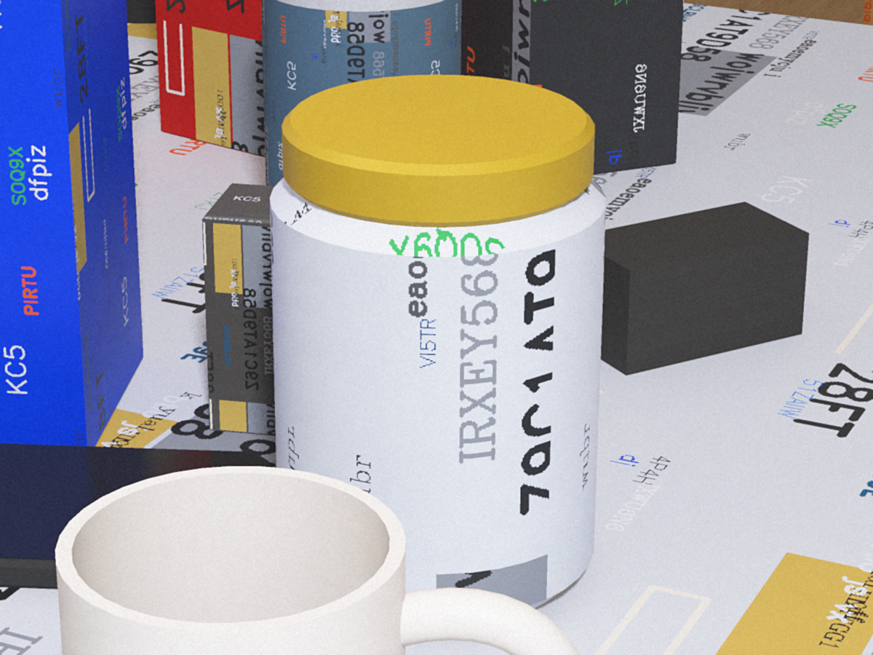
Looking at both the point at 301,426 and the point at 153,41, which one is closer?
the point at 301,426

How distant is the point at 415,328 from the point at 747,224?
0.747 feet

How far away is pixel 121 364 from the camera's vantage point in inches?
26.74

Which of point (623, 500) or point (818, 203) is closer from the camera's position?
point (623, 500)

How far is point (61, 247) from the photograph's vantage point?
0.62m

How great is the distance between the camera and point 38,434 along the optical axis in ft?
2.10

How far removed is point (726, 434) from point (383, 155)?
185 mm

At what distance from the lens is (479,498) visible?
0.54 m

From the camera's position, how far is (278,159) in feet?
2.46

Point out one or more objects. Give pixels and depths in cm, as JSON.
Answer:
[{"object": "jar", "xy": [446, 320], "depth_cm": 52.1}]

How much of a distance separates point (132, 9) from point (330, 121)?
54.5 centimetres

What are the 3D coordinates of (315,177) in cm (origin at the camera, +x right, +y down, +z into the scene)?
(-2.8, -3.4, 52.5)

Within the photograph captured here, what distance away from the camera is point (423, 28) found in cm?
72.5

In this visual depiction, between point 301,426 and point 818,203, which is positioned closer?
point 301,426

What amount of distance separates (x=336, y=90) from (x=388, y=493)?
10.0cm

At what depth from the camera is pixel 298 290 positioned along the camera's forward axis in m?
0.54

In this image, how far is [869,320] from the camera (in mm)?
740

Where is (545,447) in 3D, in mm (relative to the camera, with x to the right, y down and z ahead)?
(26, 28, 544)
